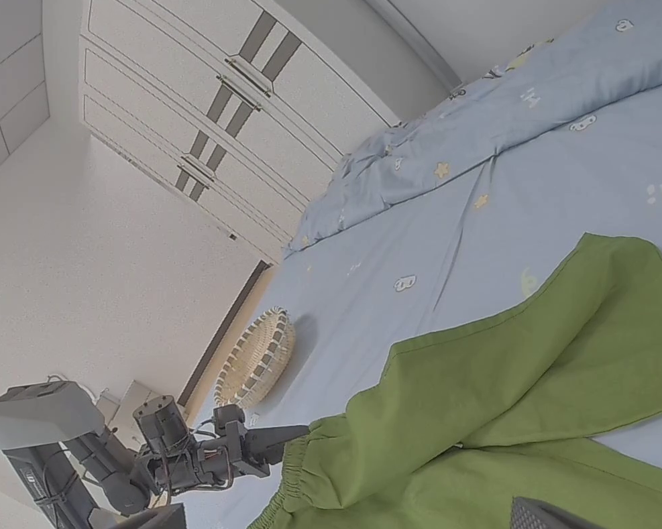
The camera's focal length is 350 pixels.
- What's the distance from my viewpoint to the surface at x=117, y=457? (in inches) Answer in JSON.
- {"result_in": 14.2}
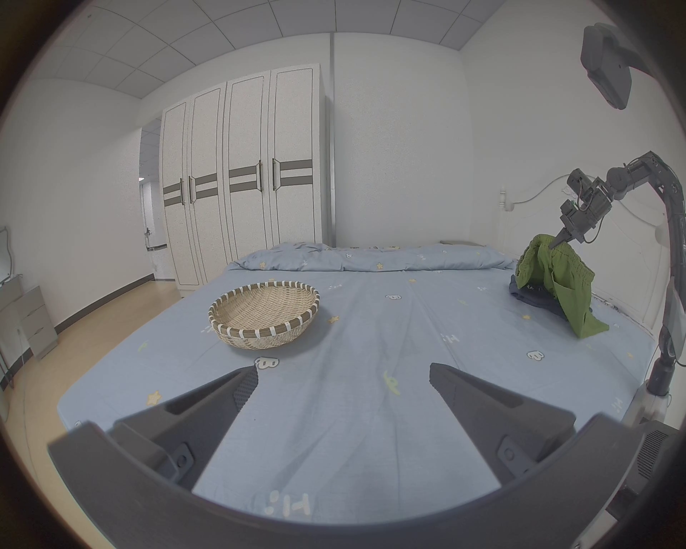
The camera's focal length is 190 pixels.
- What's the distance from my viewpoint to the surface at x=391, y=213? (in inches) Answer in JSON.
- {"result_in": 71.5}
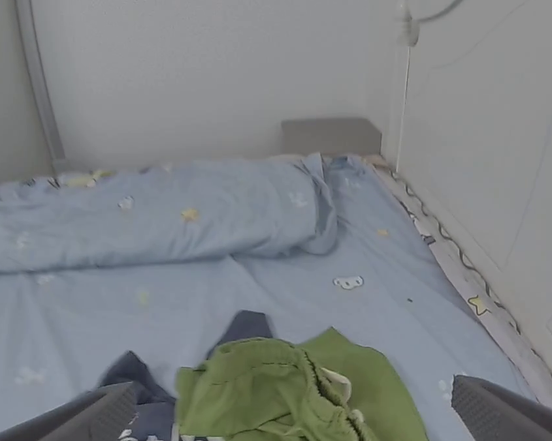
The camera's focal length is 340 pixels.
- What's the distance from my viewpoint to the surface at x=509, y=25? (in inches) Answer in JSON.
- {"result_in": 16.8}
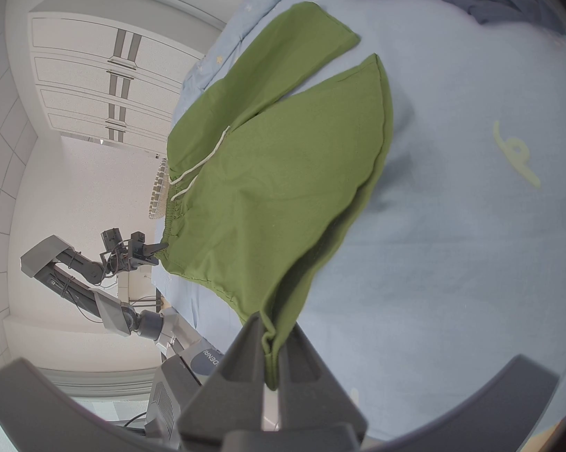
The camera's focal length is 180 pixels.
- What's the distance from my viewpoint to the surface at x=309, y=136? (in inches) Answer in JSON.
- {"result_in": 6.5}
